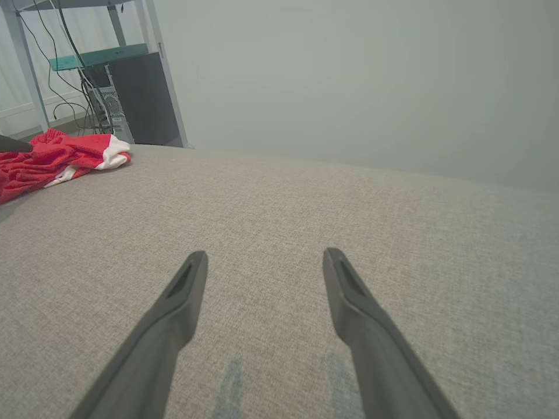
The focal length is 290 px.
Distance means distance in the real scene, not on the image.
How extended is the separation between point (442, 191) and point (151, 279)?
0.26 metres

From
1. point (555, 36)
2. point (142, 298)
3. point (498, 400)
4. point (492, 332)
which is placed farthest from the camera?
point (555, 36)

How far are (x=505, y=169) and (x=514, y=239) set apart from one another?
16.70 inches

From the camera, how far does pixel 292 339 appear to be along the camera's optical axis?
137 mm

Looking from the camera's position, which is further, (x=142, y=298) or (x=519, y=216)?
(x=519, y=216)

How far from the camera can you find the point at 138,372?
5.7 cm

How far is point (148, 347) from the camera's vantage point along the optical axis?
0.208ft

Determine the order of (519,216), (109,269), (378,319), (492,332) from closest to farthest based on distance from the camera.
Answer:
1. (378,319)
2. (492,332)
3. (109,269)
4. (519,216)

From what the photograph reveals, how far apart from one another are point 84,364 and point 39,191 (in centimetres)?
28.7

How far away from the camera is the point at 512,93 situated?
48.0 cm

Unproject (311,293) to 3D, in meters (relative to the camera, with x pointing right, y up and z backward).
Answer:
(0.018, -0.048, -0.162)

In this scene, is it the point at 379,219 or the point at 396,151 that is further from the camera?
the point at 396,151

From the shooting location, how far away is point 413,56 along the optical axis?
1.707 ft

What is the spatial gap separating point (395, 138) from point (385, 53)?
0.15 metres

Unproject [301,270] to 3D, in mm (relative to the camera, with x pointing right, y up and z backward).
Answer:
(14, -38, -178)

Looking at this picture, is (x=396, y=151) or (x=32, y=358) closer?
(x=32, y=358)

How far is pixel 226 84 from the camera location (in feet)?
2.36

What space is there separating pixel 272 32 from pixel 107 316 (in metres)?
0.62

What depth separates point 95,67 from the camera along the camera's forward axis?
117.1cm

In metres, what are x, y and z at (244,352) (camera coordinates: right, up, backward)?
(-0.017, -0.069, -0.133)

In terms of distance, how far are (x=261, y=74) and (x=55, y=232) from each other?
21.84 inches

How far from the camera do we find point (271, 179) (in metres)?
0.31

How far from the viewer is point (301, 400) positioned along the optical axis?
113 millimetres
